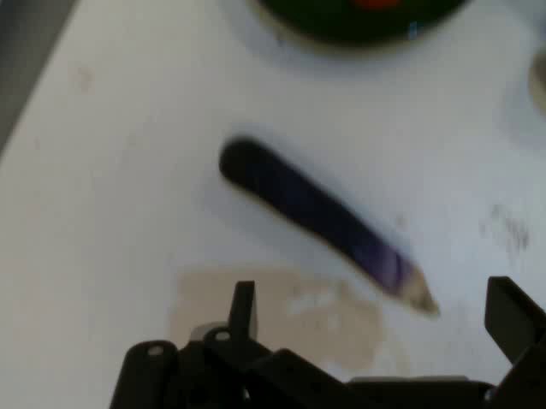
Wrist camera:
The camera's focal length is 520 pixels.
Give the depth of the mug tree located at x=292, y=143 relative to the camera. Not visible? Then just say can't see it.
can't see it

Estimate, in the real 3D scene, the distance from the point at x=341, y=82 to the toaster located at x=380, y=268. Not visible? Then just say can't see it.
can't see it

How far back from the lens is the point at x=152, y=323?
Roughly 44.2 centimetres.

